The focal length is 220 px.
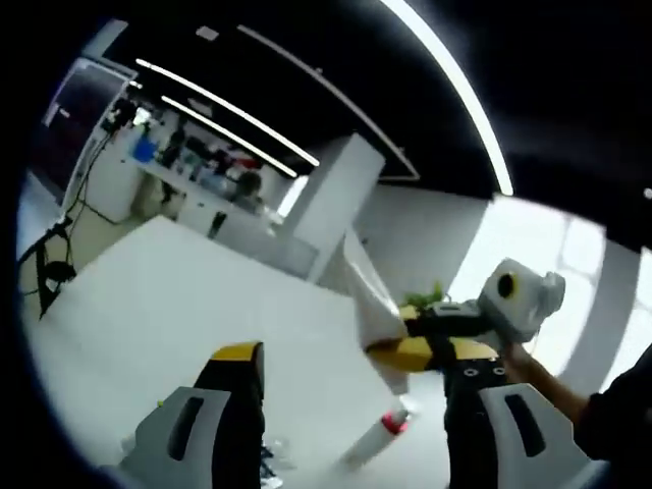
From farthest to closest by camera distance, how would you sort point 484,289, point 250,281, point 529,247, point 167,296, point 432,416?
point 529,247 > point 250,281 > point 432,416 > point 167,296 > point 484,289

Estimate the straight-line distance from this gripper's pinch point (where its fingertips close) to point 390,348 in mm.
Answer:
53

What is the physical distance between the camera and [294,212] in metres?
2.921

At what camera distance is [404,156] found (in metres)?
2.618

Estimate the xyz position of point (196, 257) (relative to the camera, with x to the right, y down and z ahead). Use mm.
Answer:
(-540, 22, 639)

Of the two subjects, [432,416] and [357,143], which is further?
[357,143]

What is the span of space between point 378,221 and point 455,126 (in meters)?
1.893

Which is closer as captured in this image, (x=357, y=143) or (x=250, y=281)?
(x=250, y=281)

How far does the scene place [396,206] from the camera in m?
3.289

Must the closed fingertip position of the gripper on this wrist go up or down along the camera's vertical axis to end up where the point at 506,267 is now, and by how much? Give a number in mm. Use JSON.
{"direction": "up", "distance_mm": 35}

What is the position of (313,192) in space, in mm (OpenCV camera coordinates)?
(-444, -781, 2772)

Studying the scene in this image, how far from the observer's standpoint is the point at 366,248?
11.045 feet

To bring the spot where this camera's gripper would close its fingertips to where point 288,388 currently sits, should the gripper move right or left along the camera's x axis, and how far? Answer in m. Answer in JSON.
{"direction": "left", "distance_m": 0.112}

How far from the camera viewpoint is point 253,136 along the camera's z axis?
3896 millimetres

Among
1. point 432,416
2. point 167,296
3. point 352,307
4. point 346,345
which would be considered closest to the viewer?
point 167,296

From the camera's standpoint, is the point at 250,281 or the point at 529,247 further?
the point at 529,247

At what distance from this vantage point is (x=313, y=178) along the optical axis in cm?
293.3

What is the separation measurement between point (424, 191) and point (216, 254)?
3.006 metres

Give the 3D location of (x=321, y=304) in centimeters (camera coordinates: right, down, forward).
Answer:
(-12.2, 25.4, 101.2)

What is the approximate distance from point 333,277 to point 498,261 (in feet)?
7.937

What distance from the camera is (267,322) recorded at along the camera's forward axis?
565 millimetres

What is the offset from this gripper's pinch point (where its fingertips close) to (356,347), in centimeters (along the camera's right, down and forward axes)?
(3.6, 29.8, 60.1)

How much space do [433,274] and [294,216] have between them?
1.966 meters

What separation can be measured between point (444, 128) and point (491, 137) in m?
0.914

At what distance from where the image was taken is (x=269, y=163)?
425.3cm

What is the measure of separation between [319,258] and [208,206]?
5.612 ft

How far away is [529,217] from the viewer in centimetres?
189.7
